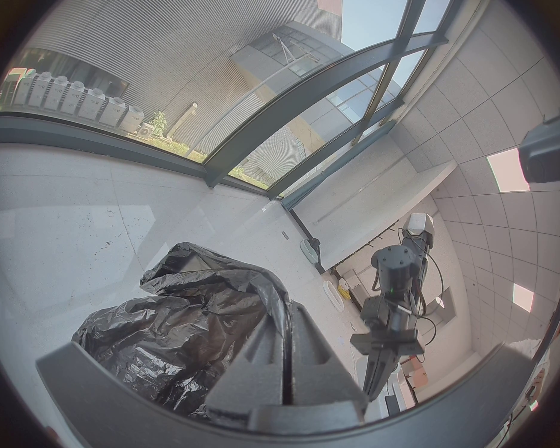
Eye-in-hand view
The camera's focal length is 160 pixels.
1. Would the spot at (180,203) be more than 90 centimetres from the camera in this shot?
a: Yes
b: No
b
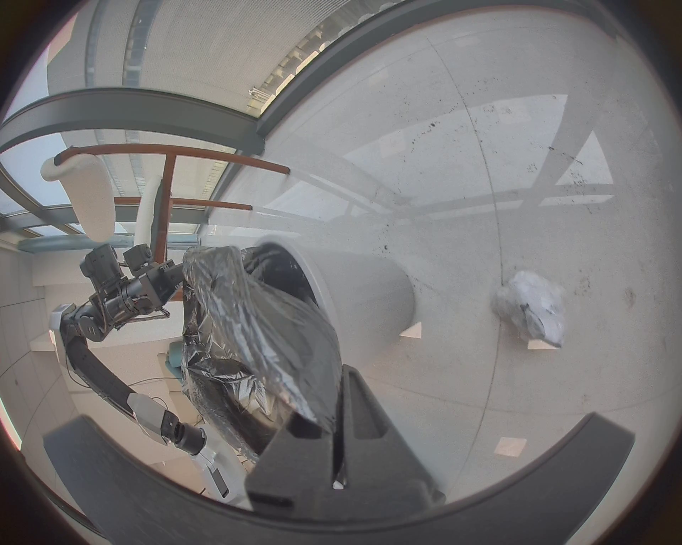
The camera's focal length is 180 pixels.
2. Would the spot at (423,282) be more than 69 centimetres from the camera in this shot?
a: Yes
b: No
b
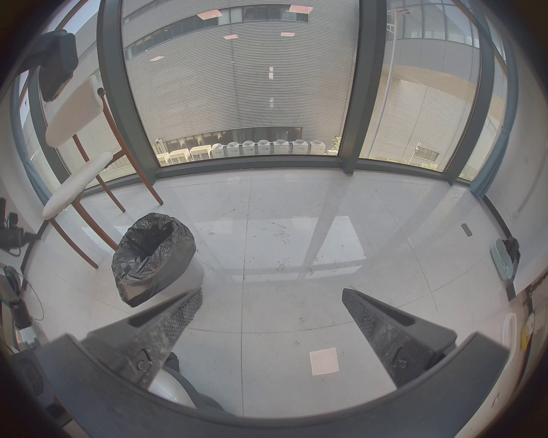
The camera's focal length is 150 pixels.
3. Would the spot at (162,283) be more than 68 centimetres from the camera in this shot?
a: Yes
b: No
b
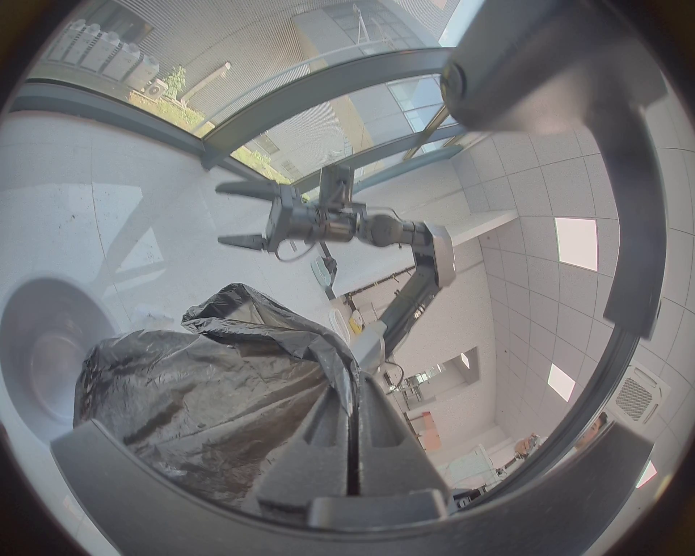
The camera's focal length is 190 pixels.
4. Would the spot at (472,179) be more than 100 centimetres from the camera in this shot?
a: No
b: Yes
b
